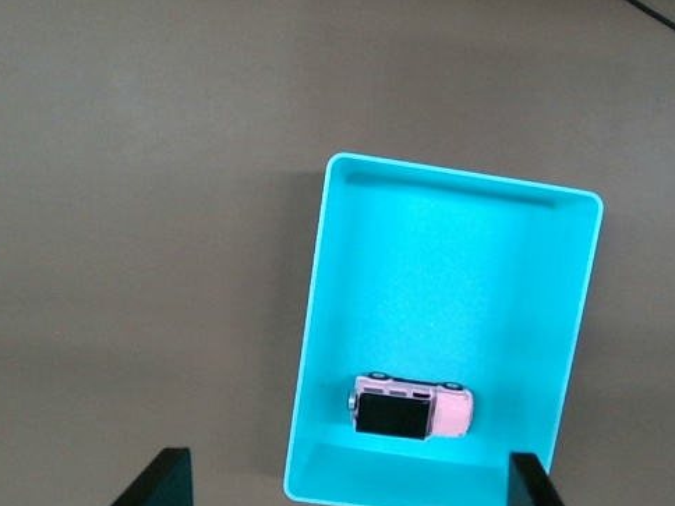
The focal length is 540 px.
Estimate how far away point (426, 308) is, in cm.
58.1
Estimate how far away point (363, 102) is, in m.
0.56
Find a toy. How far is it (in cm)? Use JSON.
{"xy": [388, 404], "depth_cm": 53.7}
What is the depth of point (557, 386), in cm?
48.1
